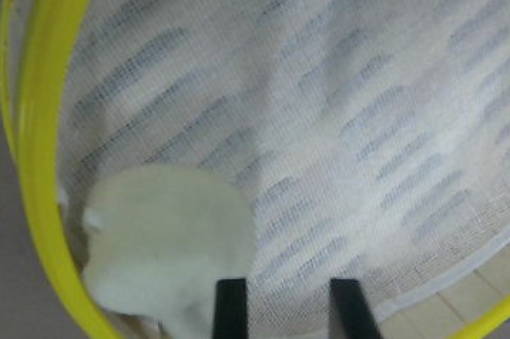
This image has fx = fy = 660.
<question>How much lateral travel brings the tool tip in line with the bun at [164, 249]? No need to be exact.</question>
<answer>left by 3 cm</answer>
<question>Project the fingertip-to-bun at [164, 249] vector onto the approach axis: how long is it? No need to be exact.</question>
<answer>3 cm</answer>
